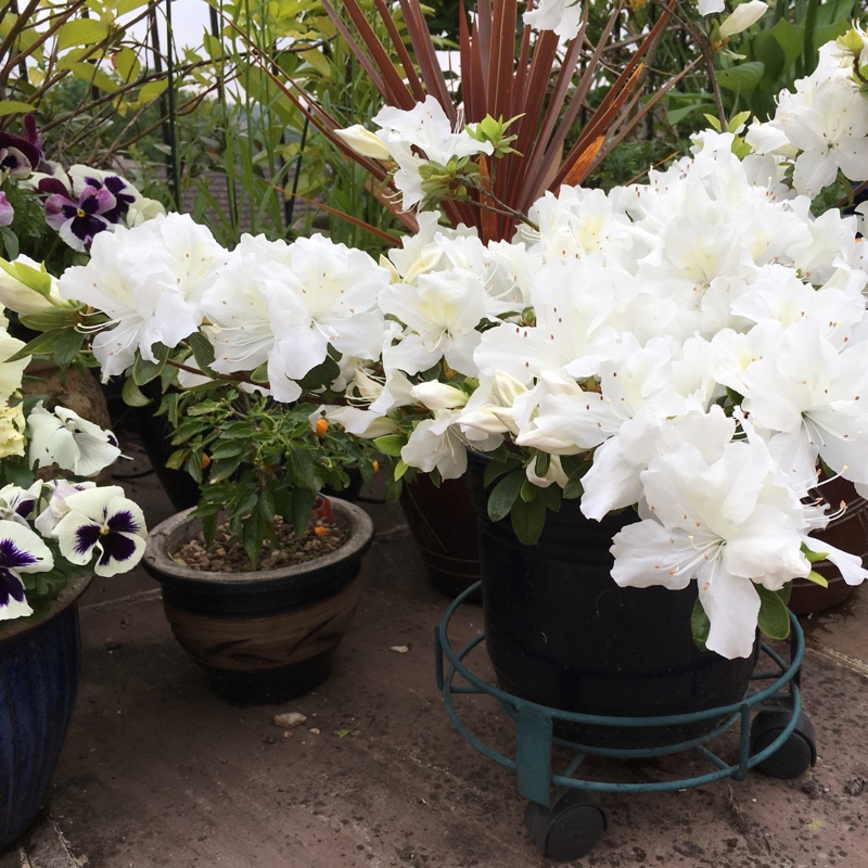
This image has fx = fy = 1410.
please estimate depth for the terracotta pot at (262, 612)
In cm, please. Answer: around 132.6 cm
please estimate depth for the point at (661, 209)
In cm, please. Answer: around 101.9 cm
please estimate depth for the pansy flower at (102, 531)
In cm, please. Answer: around 112.7 cm
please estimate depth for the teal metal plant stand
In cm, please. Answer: around 115.3 cm
